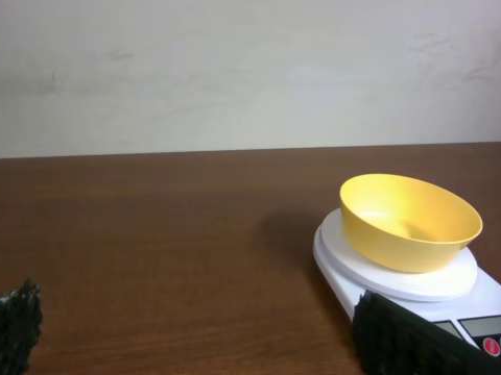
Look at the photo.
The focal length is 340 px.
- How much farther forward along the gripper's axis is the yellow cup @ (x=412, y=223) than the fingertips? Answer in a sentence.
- Along the gripper's pointing direction, the yellow cup @ (x=412, y=223) lies ahead of the fingertips by 9.3 inches.
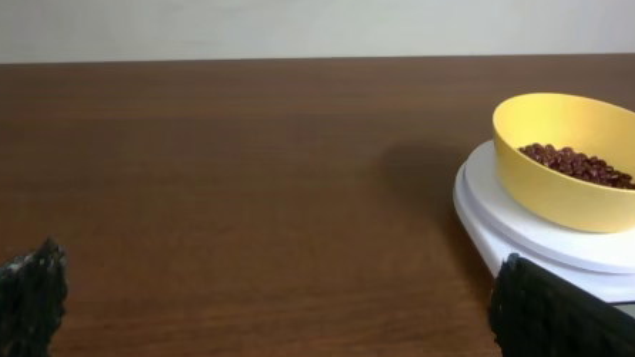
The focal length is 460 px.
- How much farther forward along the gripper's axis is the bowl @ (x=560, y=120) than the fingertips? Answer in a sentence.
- Along the gripper's pointing direction, the bowl @ (x=560, y=120) lies ahead of the fingertips by 9.9 inches.
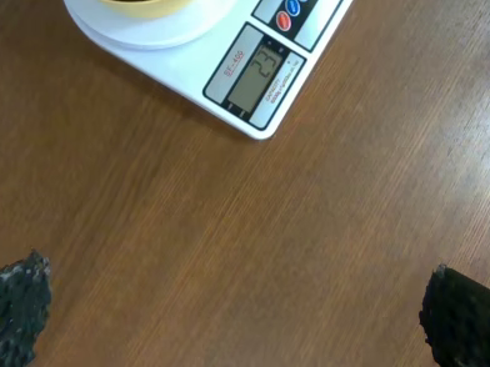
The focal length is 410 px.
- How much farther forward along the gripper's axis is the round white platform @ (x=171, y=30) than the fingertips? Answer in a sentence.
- Along the gripper's pointing direction, the round white platform @ (x=171, y=30) lies ahead of the fingertips by 9.2 inches.
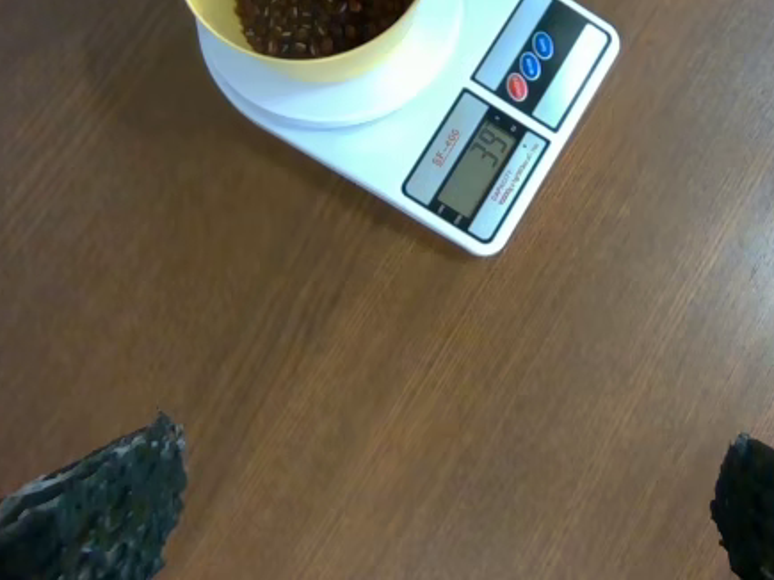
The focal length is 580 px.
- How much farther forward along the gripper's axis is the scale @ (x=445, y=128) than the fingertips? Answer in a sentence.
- Along the gripper's pointing direction, the scale @ (x=445, y=128) lies ahead of the fingertips by 9.5 inches.
